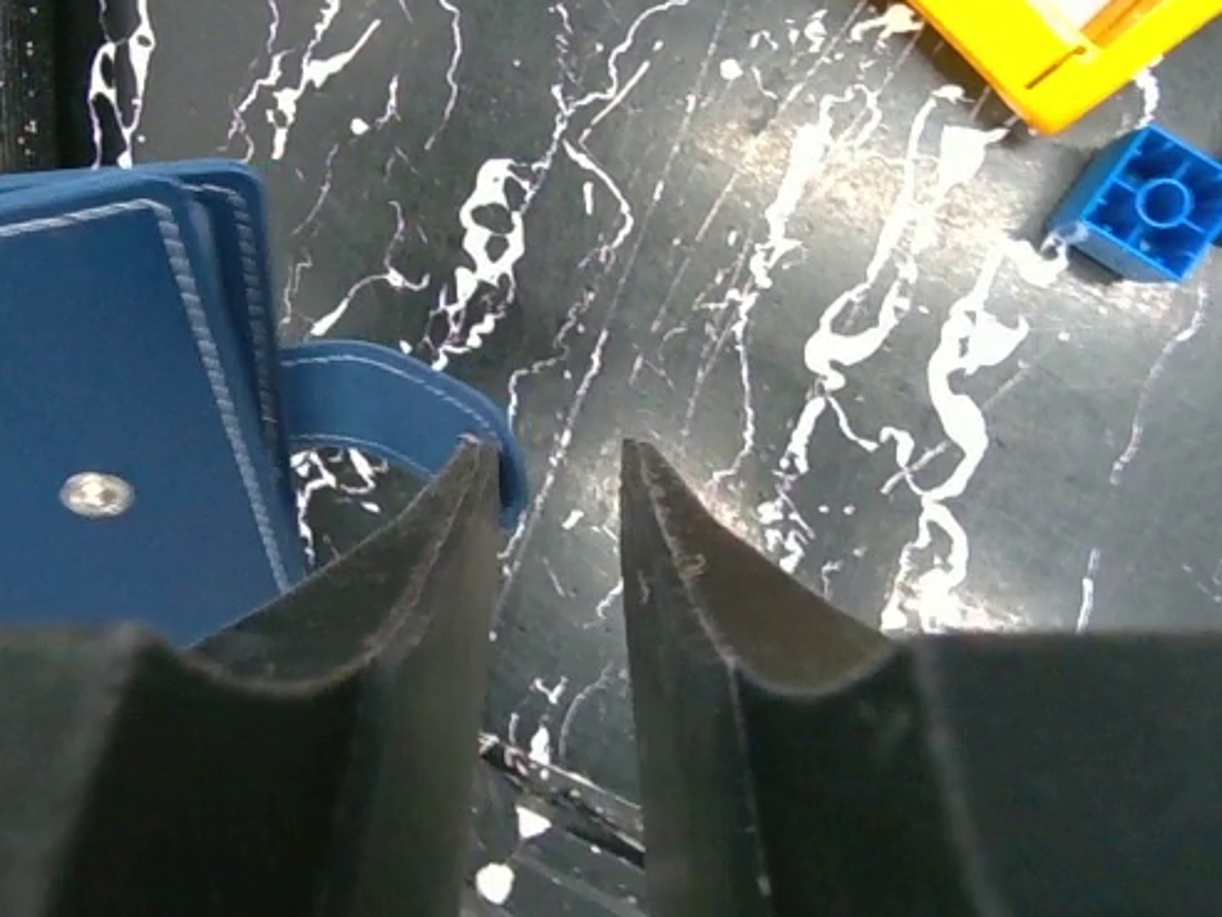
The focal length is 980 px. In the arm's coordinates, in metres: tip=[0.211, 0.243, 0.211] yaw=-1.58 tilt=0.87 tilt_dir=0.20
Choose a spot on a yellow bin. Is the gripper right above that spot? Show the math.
Yellow bin: at (1054, 68)
Spot straight below the gripper: (697, 384)
Gap right in the image ~ 0.104 m
Gap up in the image ~ 0.093 m
Image right, in the arm's axes = (cos(yaw), sin(yaw)) = (cos(-1.58), sin(-1.58)) = (-0.009, -1.000)
Image up, in the arm's axes = (-sin(yaw), cos(yaw)) = (1.000, -0.009)
Move = gap right * image right + gap up * image up = 0.104 * (-0.009, -1.000) + 0.093 * (1.000, -0.009) = (0.092, -0.105) m
New position = tip + move = (0.211, 0.243) + (0.092, -0.105) = (0.303, 0.138) m
Length of the move = sqrt(0.092**2 + (-0.105)**2) = 0.140 m
Lined up (within 0.02 m)? 0.140 >= 0.02, so no
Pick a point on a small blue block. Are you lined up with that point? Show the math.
Small blue block: at (1153, 202)
Spot straight below the gripper: (697, 384)
Gap right in the image ~ 0.132 m
Gap up in the image ~ 0.056 m
Image right, in the arm's axes = (cos(yaw), sin(yaw)) = (cos(-1.58), sin(-1.58)) = (-0.009, -1.000)
Image up, in the arm's axes = (-sin(yaw), cos(yaw)) = (1.000, -0.009)
Move = gap right * image right + gap up * image up = 0.132 * (-0.009, -1.000) + 0.056 * (1.000, -0.009) = (0.055, -0.133) m
New position = tip + move = (0.211, 0.243) + (0.055, -0.133) = (0.266, 0.110) m
Length of the move = sqrt(0.055**2 + (-0.133)**2) = 0.144 m
Lined up (within 0.02 m)? 0.144 >= 0.02, so no
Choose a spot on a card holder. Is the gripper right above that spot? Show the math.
Card holder: at (55, 339)
Spot straight below the gripper: (697, 384)
Gap right in the image ~ -0.061 m
Gap up in the image ~ 0.020 m
Image right, in the arm's axes = (cos(yaw), sin(yaw)) = (cos(-1.58), sin(-1.58)) = (-0.009, -1.000)
Image up, in the arm's axes = (-sin(yaw), cos(yaw)) = (1.000, -0.009)
Move = gap right * image right + gap up * image up = -0.061 * (-0.009, -1.000) + 0.020 * (1.000, -0.009) = (0.021, 0.061) m
New position = tip + move = (0.211, 0.243) + (0.021, 0.061) = (0.232, 0.304) m
Length of the move = sqrt(0.021**2 + 0.061**2) = 0.065 m
Lined up (within 0.02 m)? 0.065 >= 0.02, so no
